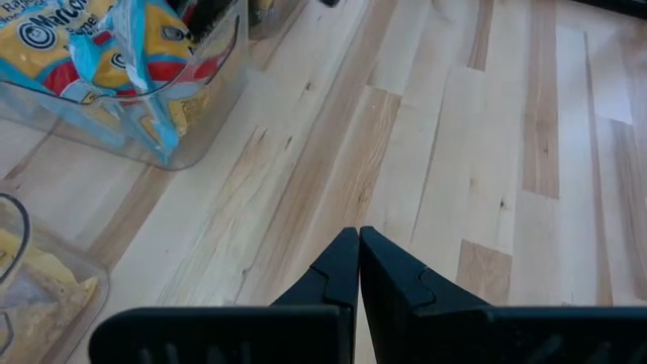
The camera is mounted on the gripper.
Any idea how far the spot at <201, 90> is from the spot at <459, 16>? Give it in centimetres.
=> Close to 37.8 cm.
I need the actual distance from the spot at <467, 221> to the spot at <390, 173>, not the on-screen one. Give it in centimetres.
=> My estimate is 8.3 cm.
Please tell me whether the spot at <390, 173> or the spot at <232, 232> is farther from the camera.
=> The farther one is the spot at <390, 173>.
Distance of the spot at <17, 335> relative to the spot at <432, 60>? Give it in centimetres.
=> Roughly 45.3 cm in a straight line.
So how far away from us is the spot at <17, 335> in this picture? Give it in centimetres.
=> The spot at <17, 335> sits about 20.0 cm away.
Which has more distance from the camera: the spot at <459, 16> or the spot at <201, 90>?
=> The spot at <459, 16> lies farther out.
